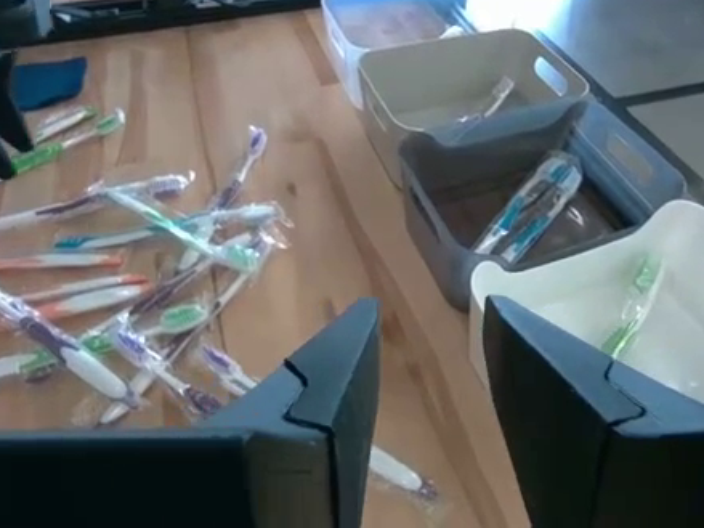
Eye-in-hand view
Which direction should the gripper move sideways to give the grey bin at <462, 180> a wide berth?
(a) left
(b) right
(a) left
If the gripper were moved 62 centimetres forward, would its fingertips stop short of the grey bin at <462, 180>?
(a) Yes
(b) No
(b) No
